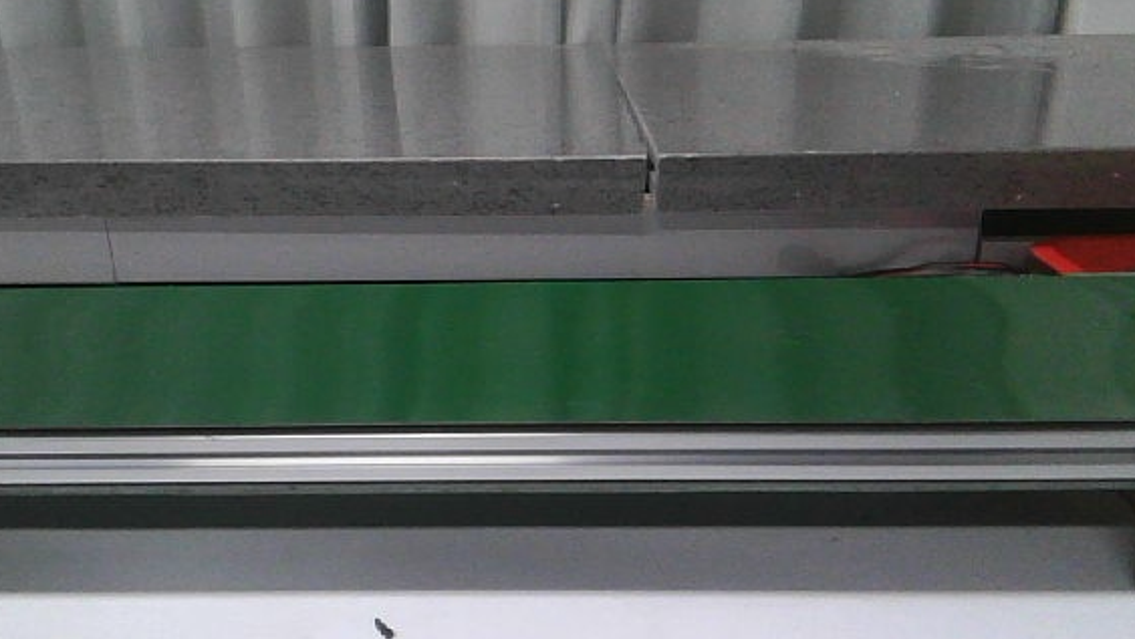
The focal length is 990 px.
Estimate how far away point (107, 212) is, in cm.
67.7
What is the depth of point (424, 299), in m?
0.475
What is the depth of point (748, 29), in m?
1.235
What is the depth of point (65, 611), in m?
0.374
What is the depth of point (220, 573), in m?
0.395
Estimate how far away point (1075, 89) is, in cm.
120.5
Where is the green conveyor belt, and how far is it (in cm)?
(972, 349), 40.6 cm
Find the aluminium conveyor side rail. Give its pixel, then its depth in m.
(992, 452), 0.362 m
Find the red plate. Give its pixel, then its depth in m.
(1089, 252), 0.657 m
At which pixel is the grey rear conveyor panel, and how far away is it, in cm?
(257, 248), 68.9 cm
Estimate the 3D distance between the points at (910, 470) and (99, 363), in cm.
32.4
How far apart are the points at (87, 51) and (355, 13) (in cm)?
38.9
